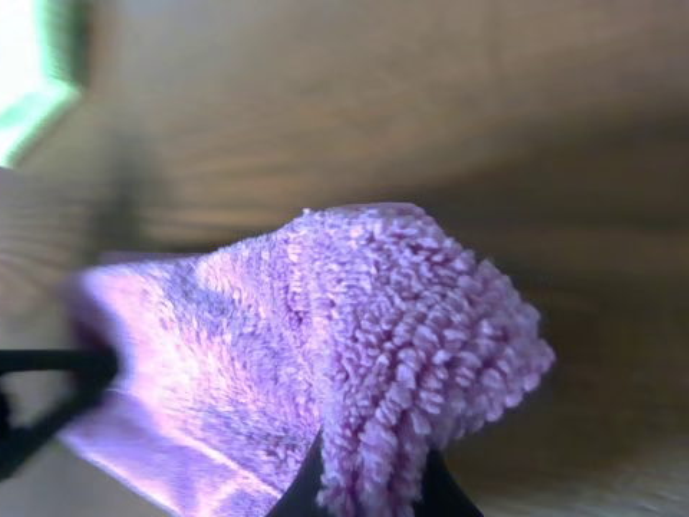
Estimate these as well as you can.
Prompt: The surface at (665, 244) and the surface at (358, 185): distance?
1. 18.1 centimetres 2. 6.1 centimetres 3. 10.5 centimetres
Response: 3

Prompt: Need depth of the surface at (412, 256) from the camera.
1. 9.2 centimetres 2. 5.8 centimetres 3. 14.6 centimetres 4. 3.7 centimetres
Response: 1

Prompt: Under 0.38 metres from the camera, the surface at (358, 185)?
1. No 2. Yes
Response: 2

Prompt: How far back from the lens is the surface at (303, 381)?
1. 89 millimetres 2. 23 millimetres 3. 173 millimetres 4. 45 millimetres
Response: 3

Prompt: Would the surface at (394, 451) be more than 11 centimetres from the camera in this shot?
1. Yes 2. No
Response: 2

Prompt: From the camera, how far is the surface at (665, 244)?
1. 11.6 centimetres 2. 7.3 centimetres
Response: 1

